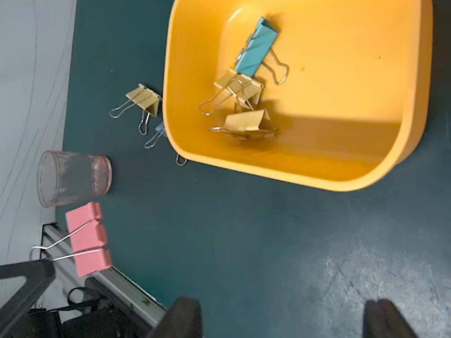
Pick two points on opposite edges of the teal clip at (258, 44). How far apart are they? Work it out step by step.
Physical size ~ 5.1 cm
Opposite edges: (241, 73), (270, 25)
Size in the image = sqrt((270 - 241)**2 + (73 - 25)**2) = 56 px
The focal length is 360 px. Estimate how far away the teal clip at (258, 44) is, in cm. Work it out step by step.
Depth = focal length * physical size / size in the image = 360 * 5.1 / 56 = 32.8 cm
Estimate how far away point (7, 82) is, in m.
0.622
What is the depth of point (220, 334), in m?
0.365
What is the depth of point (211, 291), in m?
0.379
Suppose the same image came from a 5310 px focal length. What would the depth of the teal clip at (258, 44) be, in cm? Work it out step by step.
Depth = focal length * physical size / size in the image = 5310 * 5.1 / 56 = 483.6 cm
